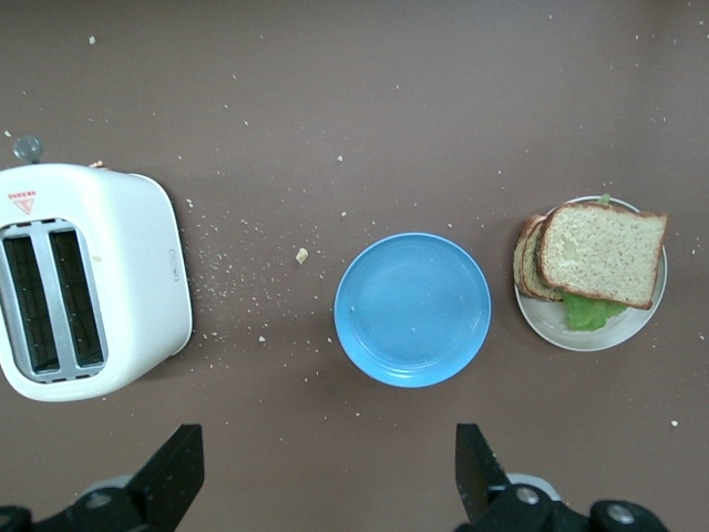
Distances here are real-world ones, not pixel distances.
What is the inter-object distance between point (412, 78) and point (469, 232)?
205 mm

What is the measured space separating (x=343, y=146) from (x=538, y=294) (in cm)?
30.3

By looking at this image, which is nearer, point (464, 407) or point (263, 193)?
point (263, 193)

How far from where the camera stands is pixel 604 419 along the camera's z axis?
58.6 centimetres

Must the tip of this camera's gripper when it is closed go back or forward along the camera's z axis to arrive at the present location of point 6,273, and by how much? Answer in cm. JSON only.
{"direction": "forward", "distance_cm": 21.6}

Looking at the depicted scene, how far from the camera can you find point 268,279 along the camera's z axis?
55.3 cm

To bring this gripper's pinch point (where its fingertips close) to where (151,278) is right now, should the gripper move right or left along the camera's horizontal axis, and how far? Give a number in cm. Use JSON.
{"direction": "left", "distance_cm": 20.5}

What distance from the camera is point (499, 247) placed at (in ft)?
1.83

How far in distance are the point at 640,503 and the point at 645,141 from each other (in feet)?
1.64

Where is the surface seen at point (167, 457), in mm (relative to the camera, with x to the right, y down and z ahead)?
(-55, 54, 124)

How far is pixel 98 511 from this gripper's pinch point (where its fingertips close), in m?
0.08

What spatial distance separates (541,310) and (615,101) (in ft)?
0.93

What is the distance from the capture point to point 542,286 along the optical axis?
20.73 inches

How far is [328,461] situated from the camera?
583mm

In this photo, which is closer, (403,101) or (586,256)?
(586,256)

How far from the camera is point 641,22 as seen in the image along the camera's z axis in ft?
1.74

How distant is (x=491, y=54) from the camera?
529mm

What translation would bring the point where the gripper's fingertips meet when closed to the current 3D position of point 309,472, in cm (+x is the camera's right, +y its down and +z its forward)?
(-5.6, 21.4, 42.0)

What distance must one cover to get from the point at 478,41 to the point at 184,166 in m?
0.40

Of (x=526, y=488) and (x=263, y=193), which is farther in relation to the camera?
(x=263, y=193)

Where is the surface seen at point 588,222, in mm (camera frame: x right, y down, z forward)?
(266, -56, 493)

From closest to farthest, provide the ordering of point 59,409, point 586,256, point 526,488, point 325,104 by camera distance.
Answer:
point 526,488, point 586,256, point 325,104, point 59,409

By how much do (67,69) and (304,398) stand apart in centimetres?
50.4

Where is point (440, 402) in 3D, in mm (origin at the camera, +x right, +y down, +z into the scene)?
(111, 178, 578)

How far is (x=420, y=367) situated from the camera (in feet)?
1.84

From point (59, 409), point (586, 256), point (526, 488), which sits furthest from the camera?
point (59, 409)

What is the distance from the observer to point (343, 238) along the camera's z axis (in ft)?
1.80
